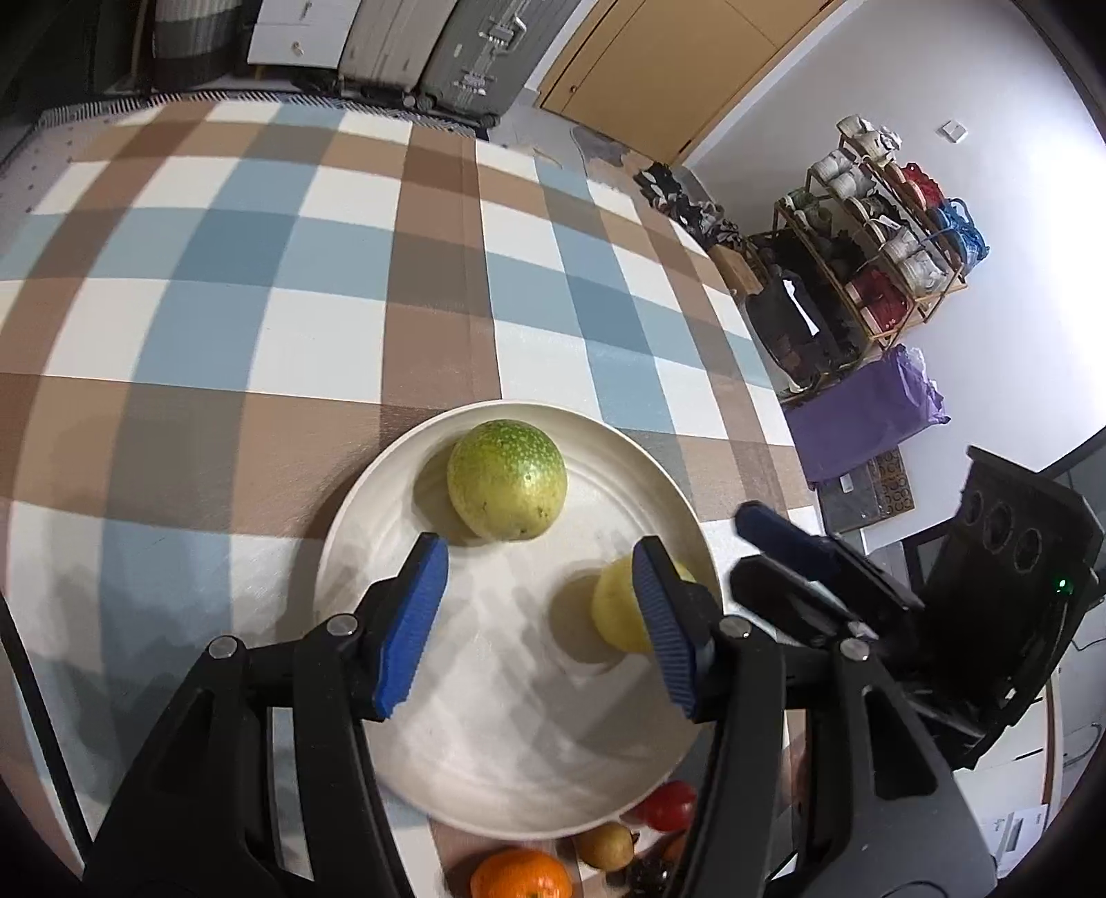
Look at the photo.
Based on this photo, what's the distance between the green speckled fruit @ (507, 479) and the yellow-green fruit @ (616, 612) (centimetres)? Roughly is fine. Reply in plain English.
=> The yellow-green fruit @ (616, 612) lies at a distance from the green speckled fruit @ (507, 479) of about 7cm.
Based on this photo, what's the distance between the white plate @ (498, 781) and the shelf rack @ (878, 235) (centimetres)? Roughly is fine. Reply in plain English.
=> The shelf rack @ (878, 235) lies at a distance from the white plate @ (498, 781) of about 158cm.
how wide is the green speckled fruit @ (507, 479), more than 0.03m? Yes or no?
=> yes
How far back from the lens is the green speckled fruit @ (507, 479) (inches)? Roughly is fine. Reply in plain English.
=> The green speckled fruit @ (507, 479) has a depth from the camera of 6in.
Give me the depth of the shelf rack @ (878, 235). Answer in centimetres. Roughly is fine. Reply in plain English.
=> The shelf rack @ (878, 235) is at a depth of 94cm.
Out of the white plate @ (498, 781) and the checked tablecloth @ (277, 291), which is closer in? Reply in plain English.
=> Of the white plate @ (498, 781) and the checked tablecloth @ (277, 291), nearest the camera position is the white plate.
